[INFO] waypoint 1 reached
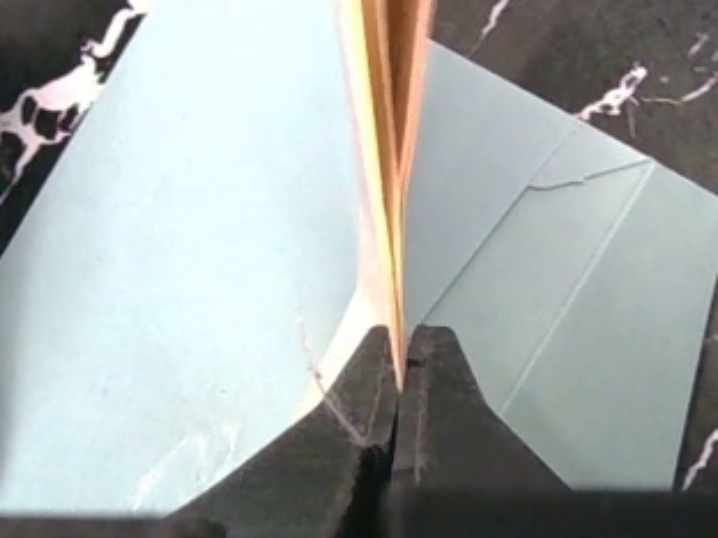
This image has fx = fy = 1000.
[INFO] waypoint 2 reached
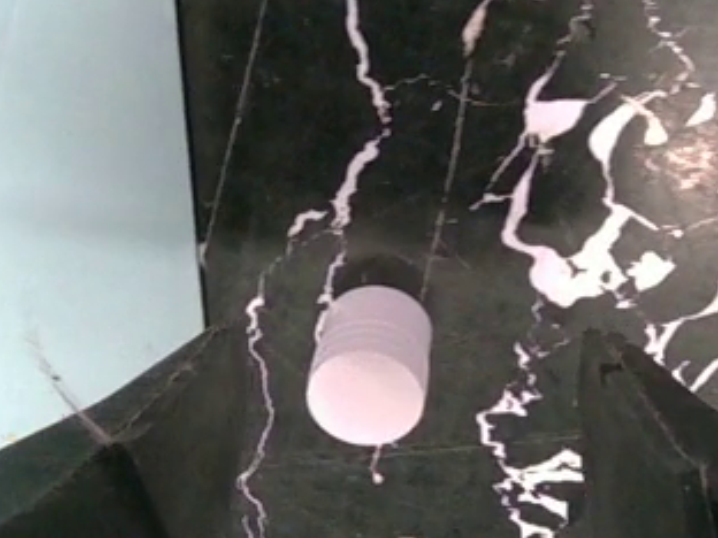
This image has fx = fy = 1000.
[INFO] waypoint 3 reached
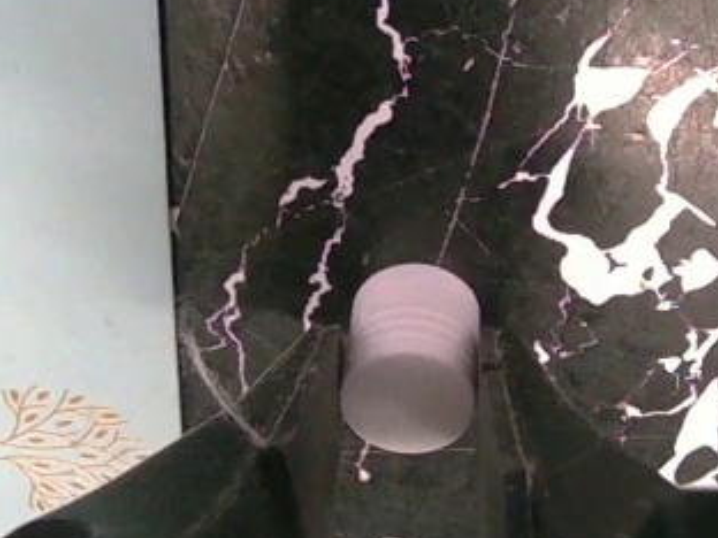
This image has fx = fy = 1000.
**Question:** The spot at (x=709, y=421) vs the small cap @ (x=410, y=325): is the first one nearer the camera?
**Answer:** No.

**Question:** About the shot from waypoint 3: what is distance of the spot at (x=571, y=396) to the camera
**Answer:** The range from the camera to the spot at (x=571, y=396) is 16.3 cm.

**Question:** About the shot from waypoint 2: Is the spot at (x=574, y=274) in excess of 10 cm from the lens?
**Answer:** Yes.

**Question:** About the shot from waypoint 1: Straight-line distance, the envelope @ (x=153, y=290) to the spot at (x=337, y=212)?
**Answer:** distance from the envelope @ (x=153, y=290) to the spot at (x=337, y=212) is roughly 4.2 cm

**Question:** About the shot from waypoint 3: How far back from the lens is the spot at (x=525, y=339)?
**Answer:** The range from the camera to the spot at (x=525, y=339) is 15.8 cm.

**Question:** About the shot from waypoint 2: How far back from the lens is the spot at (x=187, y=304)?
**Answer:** From the lens, the spot at (x=187, y=304) is about 18.4 cm away.

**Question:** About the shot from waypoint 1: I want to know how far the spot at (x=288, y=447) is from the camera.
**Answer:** The spot at (x=288, y=447) appears at a camera distance of 9.7 cm.

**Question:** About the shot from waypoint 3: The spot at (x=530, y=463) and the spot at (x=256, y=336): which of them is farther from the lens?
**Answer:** When the spot at (x=530, y=463) and the spot at (x=256, y=336) are compared by camera distance, the farther is the spot at (x=256, y=336).

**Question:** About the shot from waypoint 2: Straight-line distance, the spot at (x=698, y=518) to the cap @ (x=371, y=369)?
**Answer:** Measured point to point, the spot at (x=698, y=518) and the cap @ (x=371, y=369) are 9.4 cm apart.

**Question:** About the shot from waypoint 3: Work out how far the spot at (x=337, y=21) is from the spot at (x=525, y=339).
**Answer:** As the crow flies, the spot at (x=337, y=21) to the spot at (x=525, y=339) is 5.9 cm.

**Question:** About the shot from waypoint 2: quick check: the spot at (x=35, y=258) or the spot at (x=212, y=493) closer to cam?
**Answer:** Of the spot at (x=35, y=258) and the spot at (x=212, y=493), the lower depth value goes to the spot at (x=212, y=493).

